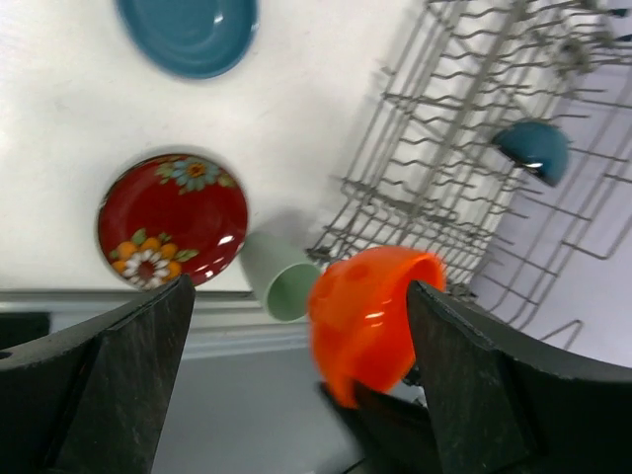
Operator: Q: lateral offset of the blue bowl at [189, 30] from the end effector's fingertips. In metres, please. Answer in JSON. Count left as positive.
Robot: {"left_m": 0.112}
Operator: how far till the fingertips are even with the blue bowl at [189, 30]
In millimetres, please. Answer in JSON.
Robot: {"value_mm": 285}
